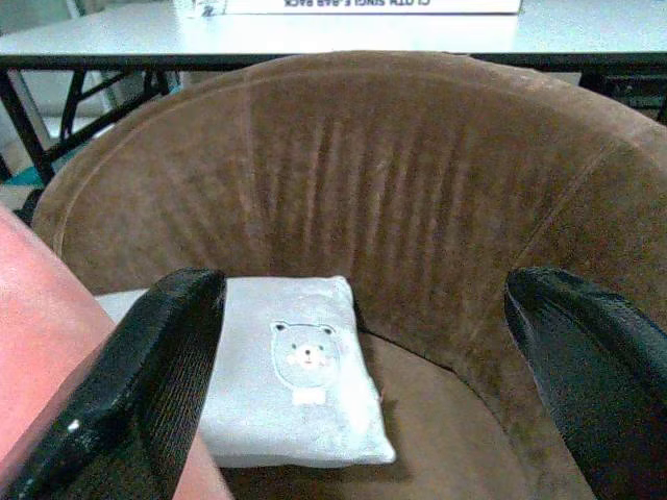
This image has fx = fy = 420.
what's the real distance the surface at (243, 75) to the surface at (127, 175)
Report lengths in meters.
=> 0.218 m
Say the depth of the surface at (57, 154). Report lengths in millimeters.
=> 973 mm
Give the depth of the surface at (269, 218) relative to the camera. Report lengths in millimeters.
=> 620 mm
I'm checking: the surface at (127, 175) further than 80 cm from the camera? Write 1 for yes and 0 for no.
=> 0
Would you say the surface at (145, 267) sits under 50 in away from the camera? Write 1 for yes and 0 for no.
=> 1
